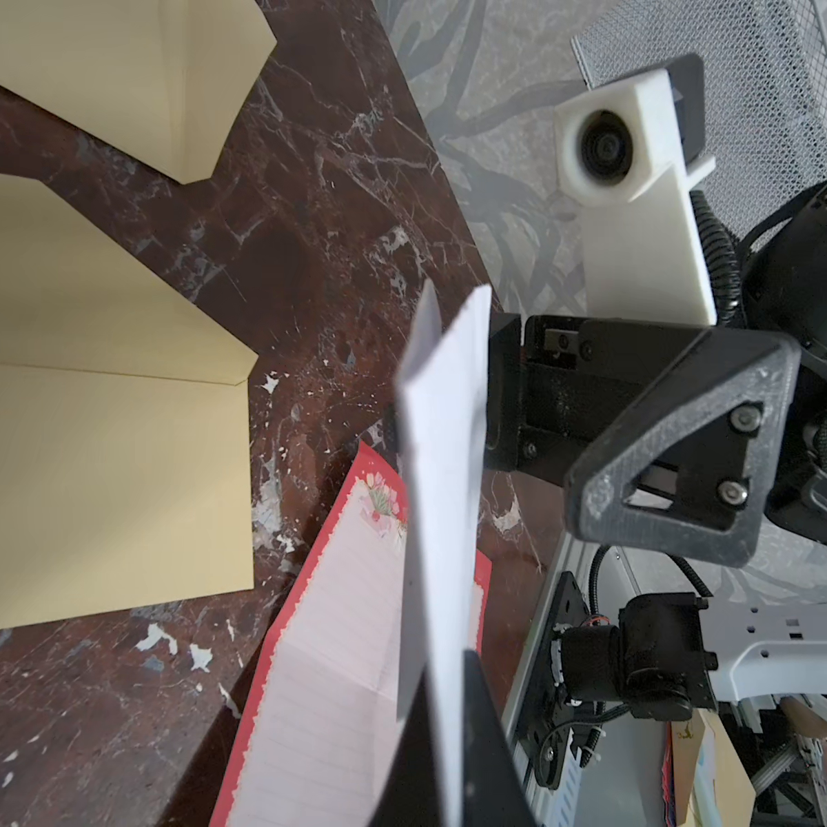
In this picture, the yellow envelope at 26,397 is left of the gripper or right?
For the yellow envelope at 26,397, it's left.

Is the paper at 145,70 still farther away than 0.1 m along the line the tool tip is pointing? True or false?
true

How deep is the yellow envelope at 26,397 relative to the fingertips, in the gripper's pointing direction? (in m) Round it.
0.11 m or so.

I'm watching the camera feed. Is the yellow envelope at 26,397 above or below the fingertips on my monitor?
In the 2D image, the yellow envelope at 26,397 is above the fingertips.

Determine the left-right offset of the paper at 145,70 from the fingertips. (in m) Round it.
Approximately 0.18 m to the left.

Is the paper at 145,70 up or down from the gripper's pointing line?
Shift up.

